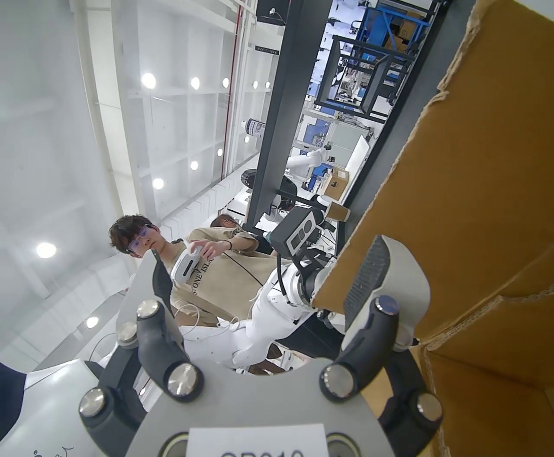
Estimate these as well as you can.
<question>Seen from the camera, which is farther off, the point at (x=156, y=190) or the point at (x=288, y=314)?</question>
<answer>The point at (x=156, y=190)</answer>
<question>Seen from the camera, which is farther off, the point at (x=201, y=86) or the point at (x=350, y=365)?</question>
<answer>The point at (x=201, y=86)</answer>
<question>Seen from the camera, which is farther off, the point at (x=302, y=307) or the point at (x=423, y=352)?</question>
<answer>The point at (x=302, y=307)</answer>
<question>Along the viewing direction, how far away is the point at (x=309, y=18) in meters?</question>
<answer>Roughly 0.446 m</answer>
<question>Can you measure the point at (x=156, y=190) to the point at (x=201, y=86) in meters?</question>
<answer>Roughly 2.350 m</answer>
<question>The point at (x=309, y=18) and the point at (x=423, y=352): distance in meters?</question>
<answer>Roughly 0.646 m</answer>
